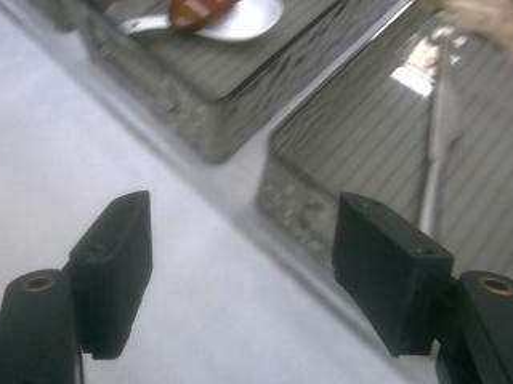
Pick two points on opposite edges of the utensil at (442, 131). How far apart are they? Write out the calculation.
Actual span ≈ 2.3 cm
Edges: (431, 131), (461, 133)
Span in pixels = √((461 − 431)² + (133 − 131)²) = 30 px
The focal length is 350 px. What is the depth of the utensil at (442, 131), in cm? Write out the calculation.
Depth = focal length × actual span ÷ span in pixels = 350 × 2.3 ÷ 30 = 26.8 cm
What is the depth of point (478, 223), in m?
0.23
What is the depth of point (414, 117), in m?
0.26
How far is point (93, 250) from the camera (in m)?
0.07
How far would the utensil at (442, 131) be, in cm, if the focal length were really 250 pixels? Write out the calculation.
Depth = focal length × actual span ÷ span in pixels = 250 × 2.3 ÷ 30 = 19.2 cm
